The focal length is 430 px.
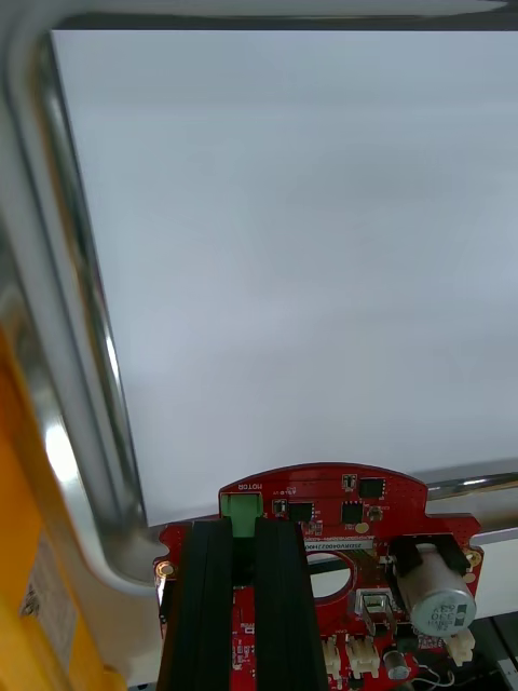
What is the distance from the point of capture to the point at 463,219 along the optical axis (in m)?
0.166

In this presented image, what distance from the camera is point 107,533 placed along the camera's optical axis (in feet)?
0.624

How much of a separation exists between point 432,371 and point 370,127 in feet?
0.373

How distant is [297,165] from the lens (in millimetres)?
147

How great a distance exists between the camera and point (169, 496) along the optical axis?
0.696ft

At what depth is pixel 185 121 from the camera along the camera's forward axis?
0.443 ft

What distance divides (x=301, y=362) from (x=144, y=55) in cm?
12.6

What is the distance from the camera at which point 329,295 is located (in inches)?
6.80

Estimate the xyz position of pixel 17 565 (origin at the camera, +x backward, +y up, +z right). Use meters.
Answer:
(-0.152, -0.083, -0.084)

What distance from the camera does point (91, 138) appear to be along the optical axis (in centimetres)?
13.3

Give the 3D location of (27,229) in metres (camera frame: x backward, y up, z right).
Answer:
(-0.131, 0.033, -0.069)

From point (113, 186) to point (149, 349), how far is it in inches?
2.50

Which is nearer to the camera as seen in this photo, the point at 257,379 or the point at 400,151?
the point at 400,151

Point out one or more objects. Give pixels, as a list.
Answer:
- silver cylindrical capacitor [438, 597]
- green terminal block [244, 504]

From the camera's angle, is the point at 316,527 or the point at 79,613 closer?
the point at 316,527

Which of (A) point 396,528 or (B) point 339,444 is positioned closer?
(A) point 396,528

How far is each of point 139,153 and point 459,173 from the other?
0.115m

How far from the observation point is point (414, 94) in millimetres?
141
